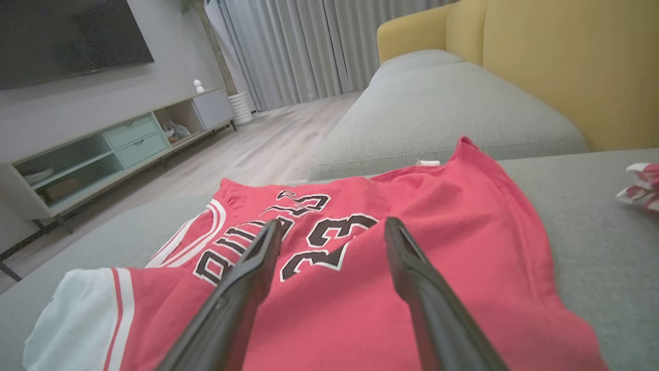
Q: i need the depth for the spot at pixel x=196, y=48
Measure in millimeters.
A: 2902 millimeters.
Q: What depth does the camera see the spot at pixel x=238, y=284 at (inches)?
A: 2.9 inches.
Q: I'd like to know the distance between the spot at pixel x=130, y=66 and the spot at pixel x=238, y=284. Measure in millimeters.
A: 2918 millimeters.
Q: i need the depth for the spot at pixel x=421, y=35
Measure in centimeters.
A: 222.5 centimeters.
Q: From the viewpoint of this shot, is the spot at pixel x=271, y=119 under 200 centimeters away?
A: No.
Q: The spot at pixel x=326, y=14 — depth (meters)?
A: 3.038 meters.
